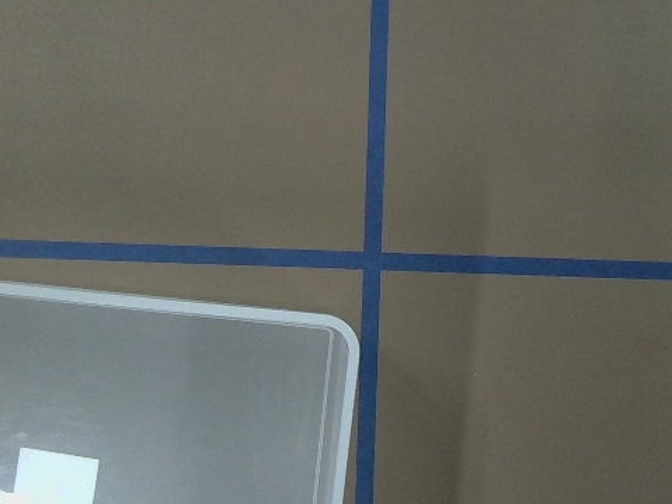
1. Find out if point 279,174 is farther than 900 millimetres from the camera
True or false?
false
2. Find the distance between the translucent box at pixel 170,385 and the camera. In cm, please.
around 36.9 centimetres
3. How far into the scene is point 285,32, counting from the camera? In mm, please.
around 366 millimetres
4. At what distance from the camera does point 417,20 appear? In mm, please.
around 362 millimetres
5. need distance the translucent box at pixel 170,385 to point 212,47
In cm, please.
around 19.0 centimetres
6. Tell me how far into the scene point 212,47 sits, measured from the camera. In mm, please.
around 368 millimetres
